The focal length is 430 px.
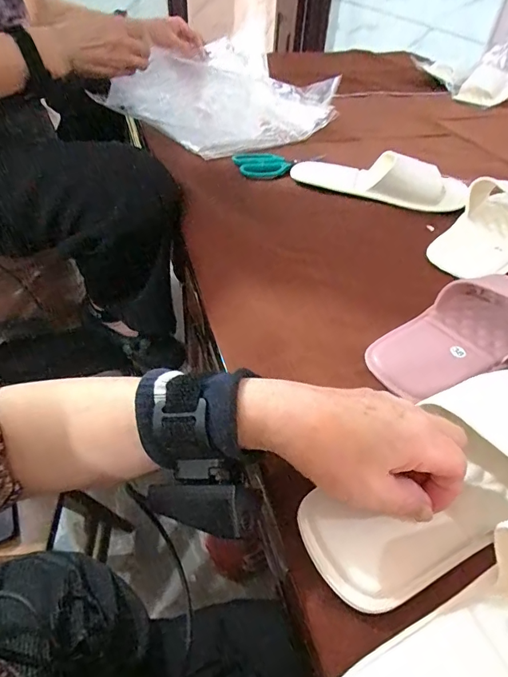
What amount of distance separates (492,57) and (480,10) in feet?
2.23

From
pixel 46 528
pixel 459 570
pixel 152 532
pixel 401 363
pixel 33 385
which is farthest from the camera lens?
pixel 152 532

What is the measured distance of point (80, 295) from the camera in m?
0.83

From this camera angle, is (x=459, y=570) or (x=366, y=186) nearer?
(x=459, y=570)

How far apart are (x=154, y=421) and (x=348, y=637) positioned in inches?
6.14

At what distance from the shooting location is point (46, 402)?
11.13 inches

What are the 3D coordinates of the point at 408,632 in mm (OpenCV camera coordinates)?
(80, 152, 223)

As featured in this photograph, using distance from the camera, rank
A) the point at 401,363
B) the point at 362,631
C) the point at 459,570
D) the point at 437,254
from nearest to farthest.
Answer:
the point at 362,631
the point at 459,570
the point at 401,363
the point at 437,254

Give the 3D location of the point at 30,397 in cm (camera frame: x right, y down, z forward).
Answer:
(-15.0, 4.0, 28.9)

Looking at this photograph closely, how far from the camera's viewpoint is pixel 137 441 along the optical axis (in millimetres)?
266

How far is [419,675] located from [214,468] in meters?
0.14

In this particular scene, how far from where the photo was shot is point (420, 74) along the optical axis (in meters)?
1.15

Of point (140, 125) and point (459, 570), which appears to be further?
point (140, 125)

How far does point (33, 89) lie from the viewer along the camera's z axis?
66.7 cm

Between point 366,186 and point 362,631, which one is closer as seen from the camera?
point 362,631

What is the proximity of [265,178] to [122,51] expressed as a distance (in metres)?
0.27

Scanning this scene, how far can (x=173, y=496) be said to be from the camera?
0.27m

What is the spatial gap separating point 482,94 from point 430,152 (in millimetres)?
406

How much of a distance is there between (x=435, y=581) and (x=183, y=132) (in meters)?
0.75

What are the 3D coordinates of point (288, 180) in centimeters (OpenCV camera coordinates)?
(5.0, -23.2, 63.3)

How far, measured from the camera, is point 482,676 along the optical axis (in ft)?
0.67

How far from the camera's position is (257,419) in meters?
0.23

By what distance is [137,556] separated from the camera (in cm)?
99.8
